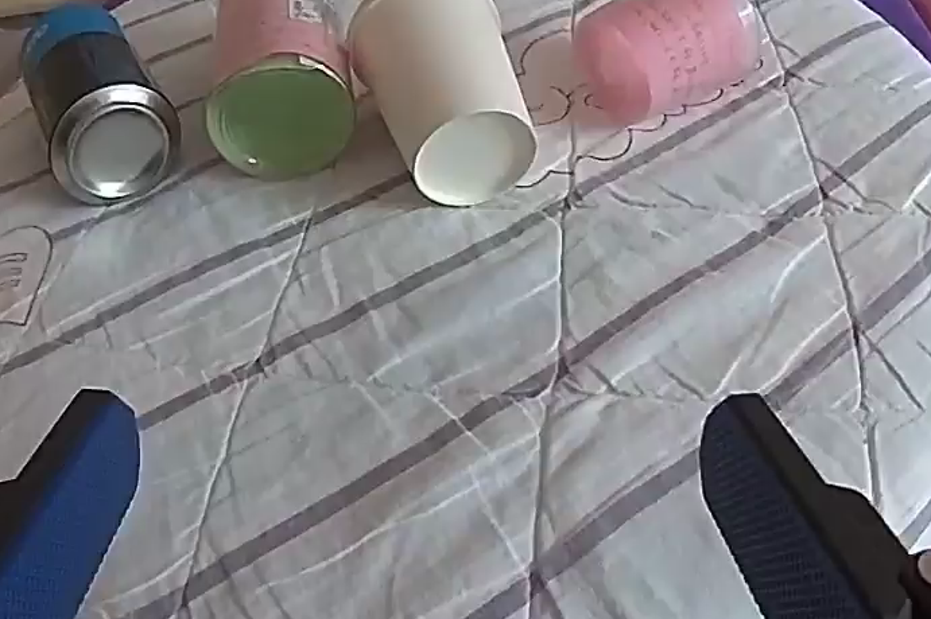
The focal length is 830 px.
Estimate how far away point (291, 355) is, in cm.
30.0
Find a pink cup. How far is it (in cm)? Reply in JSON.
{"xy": [674, 38], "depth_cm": 35.0}
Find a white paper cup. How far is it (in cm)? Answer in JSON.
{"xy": [427, 45], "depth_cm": 35.1}
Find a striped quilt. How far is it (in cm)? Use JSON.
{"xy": [419, 572], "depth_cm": 22.6}
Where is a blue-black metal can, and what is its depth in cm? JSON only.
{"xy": [105, 117], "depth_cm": 35.8}
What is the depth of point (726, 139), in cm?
36.2
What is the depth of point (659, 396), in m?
0.261
